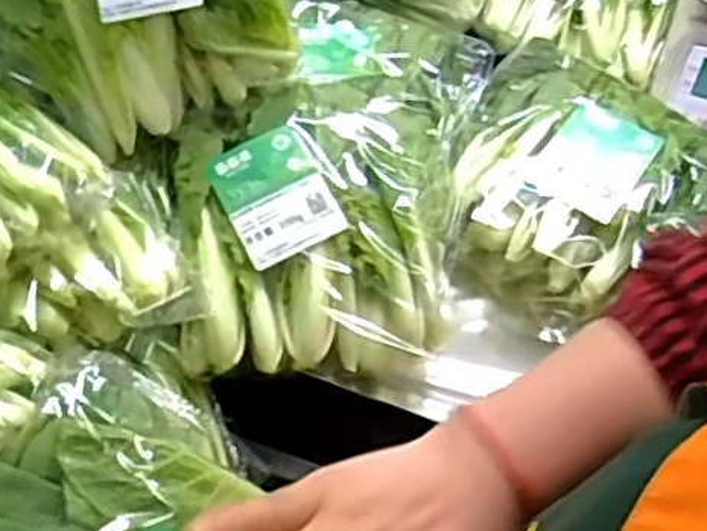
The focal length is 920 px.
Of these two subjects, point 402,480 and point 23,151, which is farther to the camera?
point 23,151

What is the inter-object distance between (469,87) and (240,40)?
0.188m

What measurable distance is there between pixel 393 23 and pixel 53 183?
29.6cm

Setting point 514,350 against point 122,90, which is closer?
point 122,90

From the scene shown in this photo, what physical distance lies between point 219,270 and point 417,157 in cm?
13.9

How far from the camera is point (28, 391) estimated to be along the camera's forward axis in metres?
0.439

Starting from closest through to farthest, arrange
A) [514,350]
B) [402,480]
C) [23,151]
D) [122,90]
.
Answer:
1. [402,480]
2. [23,151]
3. [122,90]
4. [514,350]

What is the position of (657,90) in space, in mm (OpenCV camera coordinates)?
(225, -130, 695)

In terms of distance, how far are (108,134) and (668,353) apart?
34.1cm

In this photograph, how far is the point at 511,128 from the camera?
624 millimetres

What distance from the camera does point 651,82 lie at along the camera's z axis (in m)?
0.705

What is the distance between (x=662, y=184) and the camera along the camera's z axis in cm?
59.6

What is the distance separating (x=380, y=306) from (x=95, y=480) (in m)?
0.199

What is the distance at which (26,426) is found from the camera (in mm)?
411

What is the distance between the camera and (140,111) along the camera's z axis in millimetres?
549

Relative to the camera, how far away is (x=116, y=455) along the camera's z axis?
0.416 m

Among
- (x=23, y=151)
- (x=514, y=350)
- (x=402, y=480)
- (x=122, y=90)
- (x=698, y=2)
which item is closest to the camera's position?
(x=402, y=480)

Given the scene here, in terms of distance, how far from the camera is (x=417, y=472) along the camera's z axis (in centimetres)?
38.8

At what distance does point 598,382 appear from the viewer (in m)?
0.399

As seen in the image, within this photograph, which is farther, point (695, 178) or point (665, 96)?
point (665, 96)

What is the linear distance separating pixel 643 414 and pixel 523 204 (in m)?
0.226

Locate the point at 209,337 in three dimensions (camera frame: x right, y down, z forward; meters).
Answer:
(-0.082, 0.040, 0.515)

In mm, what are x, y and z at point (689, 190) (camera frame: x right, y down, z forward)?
(215, -48, 602)
